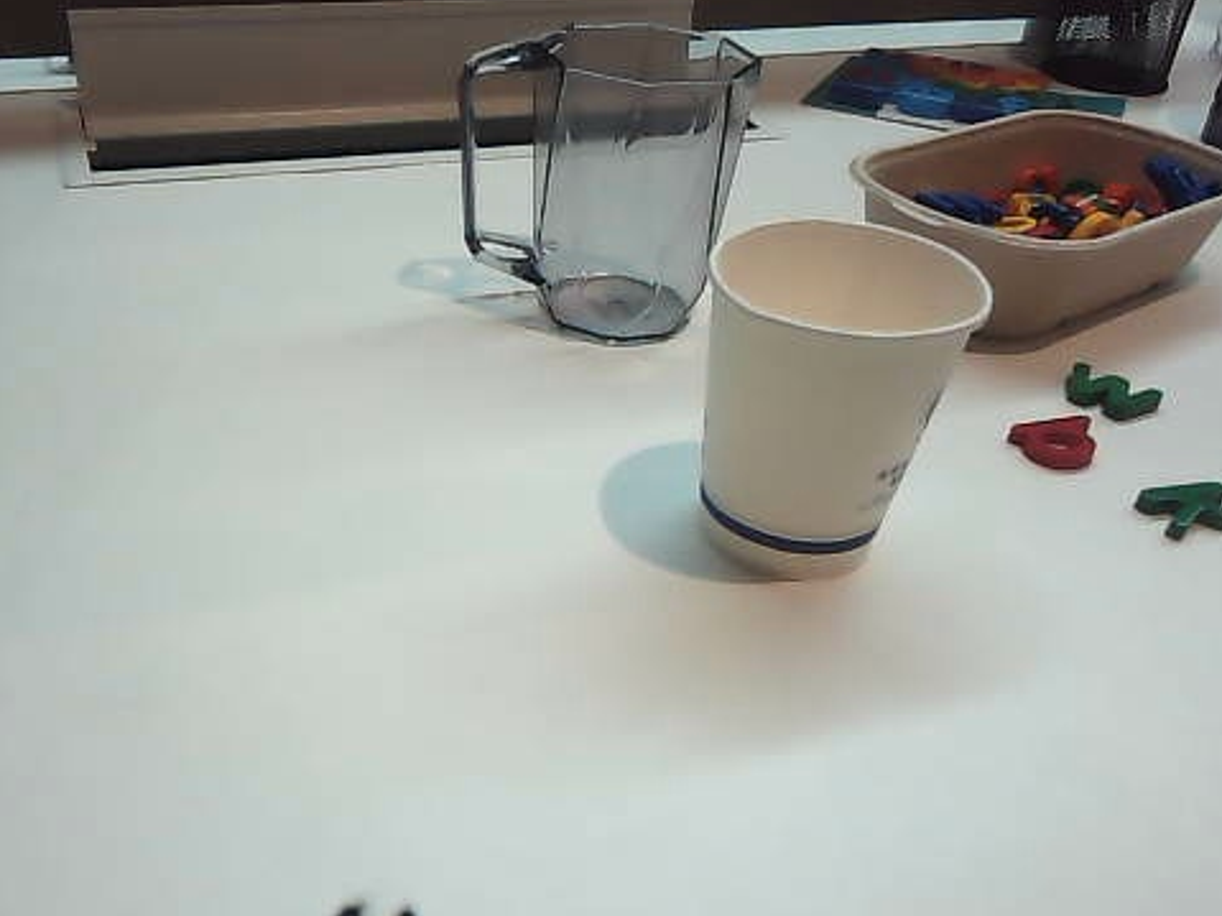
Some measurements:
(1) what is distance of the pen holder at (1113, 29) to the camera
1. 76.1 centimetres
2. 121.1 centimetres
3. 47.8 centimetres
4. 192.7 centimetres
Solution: 1.
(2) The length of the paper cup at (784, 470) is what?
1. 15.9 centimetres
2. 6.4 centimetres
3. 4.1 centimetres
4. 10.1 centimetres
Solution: 4.
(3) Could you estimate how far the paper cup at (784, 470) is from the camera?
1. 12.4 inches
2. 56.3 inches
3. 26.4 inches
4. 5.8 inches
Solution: 1.
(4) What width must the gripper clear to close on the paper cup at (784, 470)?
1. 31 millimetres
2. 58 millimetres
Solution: 2.
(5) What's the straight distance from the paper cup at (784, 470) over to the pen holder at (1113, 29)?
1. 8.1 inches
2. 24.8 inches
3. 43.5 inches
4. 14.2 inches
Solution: 2.
